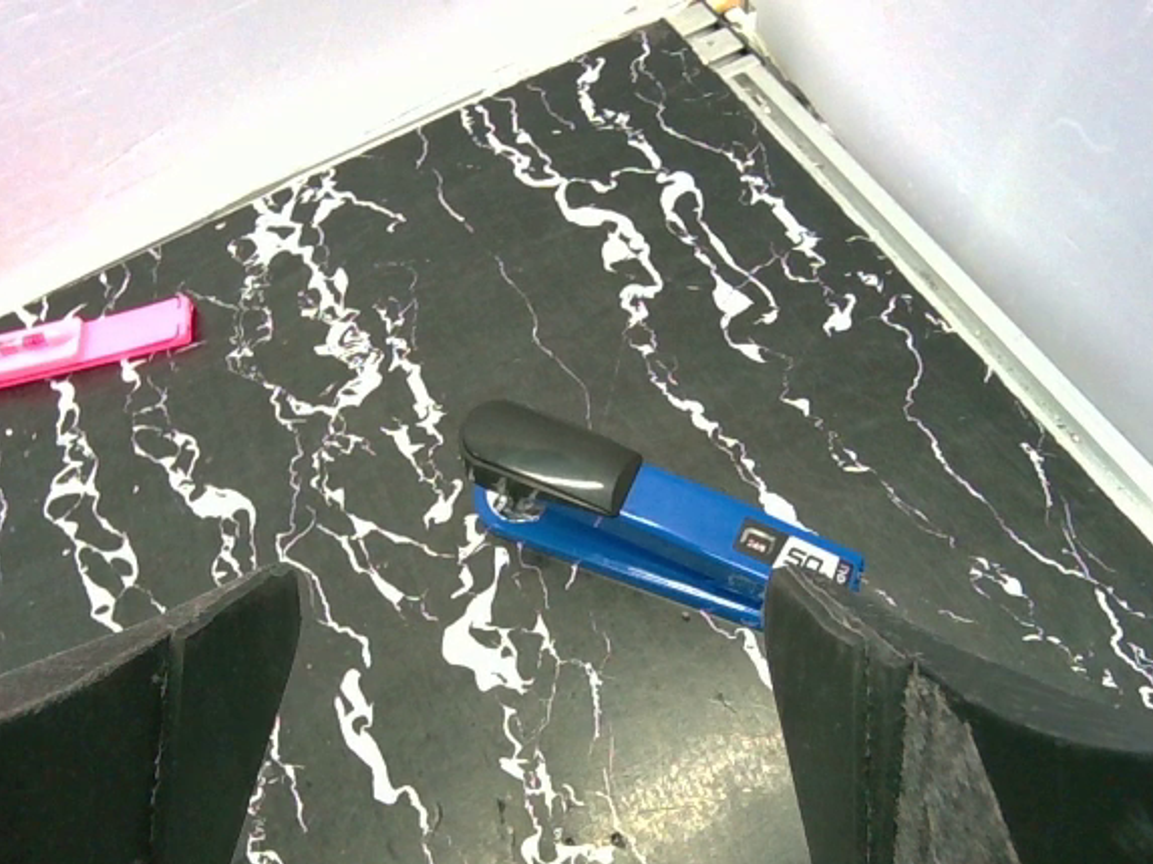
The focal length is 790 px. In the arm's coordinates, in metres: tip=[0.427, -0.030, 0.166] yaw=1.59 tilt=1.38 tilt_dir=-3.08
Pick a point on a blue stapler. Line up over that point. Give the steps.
Blue stapler: at (560, 488)
Spot straight below the gripper: (616, 735)
Error right in the picture ≈ -0.010 m
Error up in the picture ≈ 0.070 m
Picture right, in the arm's axes = (cos(yaw), sin(yaw)) = (cos(1.59), sin(1.59)) = (-0.019, 1.000)
Picture up, in the arm's axes = (-sin(yaw), cos(yaw)) = (-1.000, -0.019)
Move = error right × picture right + error up × picture up = -0.010 × (-0.019, 1.000) + 0.070 × (-1.000, -0.019) = (-0.070, -0.011) m
New position = tip + move = (0.427, -0.030) + (-0.070, -0.011) = (0.357, -0.041) m
Length of the move = √((-0.070)² + (-0.011)²) = 0.071 m
Lined up before moving (within 0.02 m)? 0.071 ≥ 0.02, so no
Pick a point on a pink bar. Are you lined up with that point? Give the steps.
Pink bar: at (59, 347)
Spot straight below the gripper: (616, 735)
Error right in the picture ≈ -0.267 m
Error up in the picture ≈ 0.192 m
Picture right, in the arm's axes = (cos(yaw), sin(yaw)) = (cos(1.59), sin(1.59)) = (-0.019, 1.000)
Picture up, in the arm's axes = (-sin(yaw), cos(yaw)) = (-1.000, -0.019)
Move = error right × picture right + error up × picture up = -0.267 × (-0.019, 1.000) + 0.192 × (-1.000, -0.019) = (-0.187, -0.271) m
New position = tip + move = (0.427, -0.030) + (-0.187, -0.271) = (0.240, -0.301) m
Length of the move = √((-0.187)² + (-0.271)²) = 0.329 m
Lined up (within 0.02 m)? 0.329 ≥ 0.02, so no
